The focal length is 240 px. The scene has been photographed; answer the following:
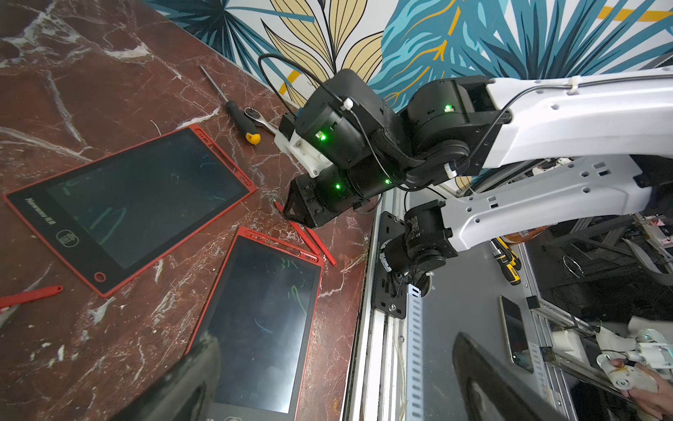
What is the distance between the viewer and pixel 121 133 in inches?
13.04

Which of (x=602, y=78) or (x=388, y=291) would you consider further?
(x=388, y=291)

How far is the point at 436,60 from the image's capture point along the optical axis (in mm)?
481

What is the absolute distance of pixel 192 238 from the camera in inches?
12.56

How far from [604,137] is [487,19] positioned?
1.115ft

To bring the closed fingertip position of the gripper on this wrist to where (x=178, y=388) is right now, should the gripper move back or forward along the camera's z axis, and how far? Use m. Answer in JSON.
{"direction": "back", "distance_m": 0.025}

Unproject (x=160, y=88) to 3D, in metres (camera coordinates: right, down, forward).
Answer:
(-0.291, -0.187, 0.391)

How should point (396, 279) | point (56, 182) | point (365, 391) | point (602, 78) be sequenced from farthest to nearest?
point (396, 279) → point (365, 391) → point (56, 182) → point (602, 78)

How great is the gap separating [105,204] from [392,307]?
0.433m

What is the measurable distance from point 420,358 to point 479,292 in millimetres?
258

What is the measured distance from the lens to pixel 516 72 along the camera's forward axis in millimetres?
469

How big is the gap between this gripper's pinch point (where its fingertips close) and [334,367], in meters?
0.289

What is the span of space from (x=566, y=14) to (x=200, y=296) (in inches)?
27.43

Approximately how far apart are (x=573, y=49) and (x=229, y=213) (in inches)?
25.93

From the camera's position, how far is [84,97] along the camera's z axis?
327mm

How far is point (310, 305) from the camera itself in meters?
0.356

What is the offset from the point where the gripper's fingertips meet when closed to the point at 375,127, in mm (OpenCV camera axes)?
(35, -117, 111)

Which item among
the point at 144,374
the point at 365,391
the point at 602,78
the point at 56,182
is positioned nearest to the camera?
the point at 602,78

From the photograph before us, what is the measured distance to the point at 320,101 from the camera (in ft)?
0.673

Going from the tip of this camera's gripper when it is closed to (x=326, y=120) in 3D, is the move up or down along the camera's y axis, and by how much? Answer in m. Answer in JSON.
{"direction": "up", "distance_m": 0.120}

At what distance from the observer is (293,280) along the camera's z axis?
0.359m

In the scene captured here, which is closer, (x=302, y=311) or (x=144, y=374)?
(x=144, y=374)

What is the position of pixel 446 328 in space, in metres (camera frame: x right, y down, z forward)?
(0.220, 0.222, 0.468)

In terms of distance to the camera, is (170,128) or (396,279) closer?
(170,128)

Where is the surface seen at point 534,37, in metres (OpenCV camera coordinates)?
(0.359, -0.290, 0.424)

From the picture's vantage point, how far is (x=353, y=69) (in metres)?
0.527

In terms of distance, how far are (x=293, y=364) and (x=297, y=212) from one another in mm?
187
